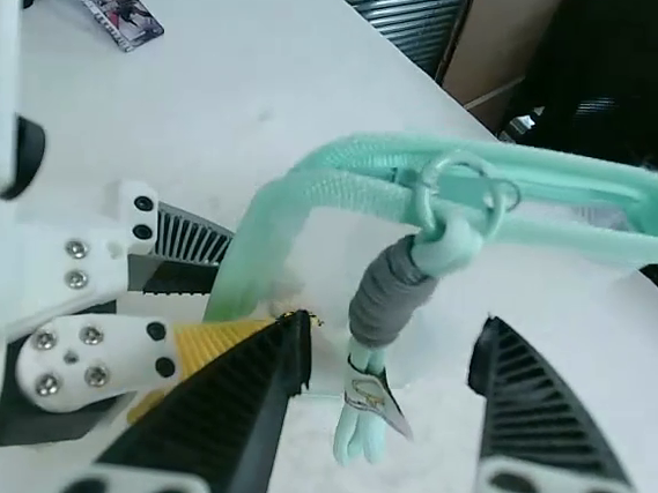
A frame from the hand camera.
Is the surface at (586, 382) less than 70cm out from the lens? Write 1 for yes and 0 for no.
1
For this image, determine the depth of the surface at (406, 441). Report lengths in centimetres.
31.9cm
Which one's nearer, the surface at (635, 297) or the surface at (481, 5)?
the surface at (635, 297)
